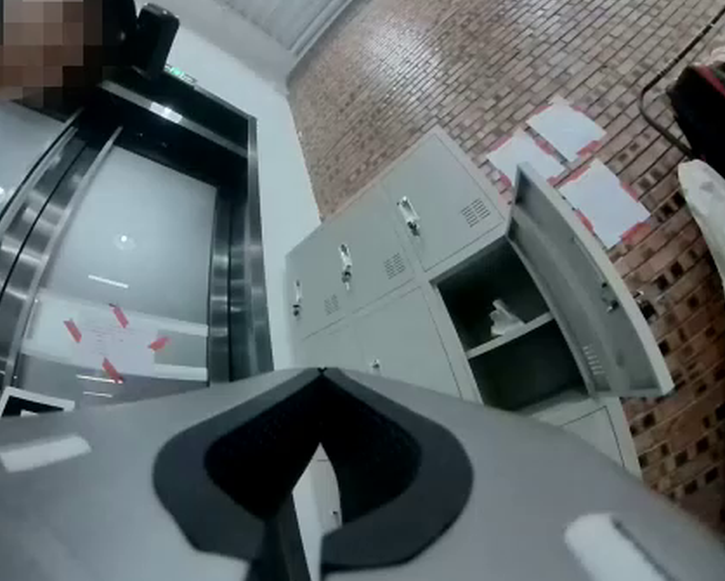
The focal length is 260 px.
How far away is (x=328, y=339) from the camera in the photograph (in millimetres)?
921

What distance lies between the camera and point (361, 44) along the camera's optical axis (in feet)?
5.816

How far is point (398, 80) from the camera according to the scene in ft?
4.743

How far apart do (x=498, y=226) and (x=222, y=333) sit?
3.487 ft

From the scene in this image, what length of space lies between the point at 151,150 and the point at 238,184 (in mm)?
549

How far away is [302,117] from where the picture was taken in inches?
83.60

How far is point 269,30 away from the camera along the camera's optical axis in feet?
6.737

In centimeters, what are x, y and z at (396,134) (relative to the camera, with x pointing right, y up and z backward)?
(22.7, 91.9, -139.6)

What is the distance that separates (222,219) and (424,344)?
3.858 ft

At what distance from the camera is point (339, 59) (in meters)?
1.940

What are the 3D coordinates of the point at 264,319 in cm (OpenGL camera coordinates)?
(-38.2, -12.5, -99.5)

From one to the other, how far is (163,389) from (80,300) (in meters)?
0.432

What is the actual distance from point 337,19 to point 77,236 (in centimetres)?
357.8

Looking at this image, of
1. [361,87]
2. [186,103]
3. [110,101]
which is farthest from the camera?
[361,87]

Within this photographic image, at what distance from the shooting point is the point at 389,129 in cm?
143.1

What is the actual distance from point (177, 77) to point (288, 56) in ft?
6.845

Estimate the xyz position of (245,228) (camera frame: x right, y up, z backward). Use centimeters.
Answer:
(-56.3, 29.2, -115.3)

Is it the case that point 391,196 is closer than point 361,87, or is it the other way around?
point 391,196

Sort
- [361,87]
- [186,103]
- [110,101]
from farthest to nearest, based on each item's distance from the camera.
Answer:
[361,87] → [186,103] → [110,101]

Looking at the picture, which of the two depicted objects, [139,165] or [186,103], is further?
[186,103]

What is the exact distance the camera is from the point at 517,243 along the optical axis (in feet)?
1.920

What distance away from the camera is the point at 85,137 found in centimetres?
70.6

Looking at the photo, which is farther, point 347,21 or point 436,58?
point 347,21
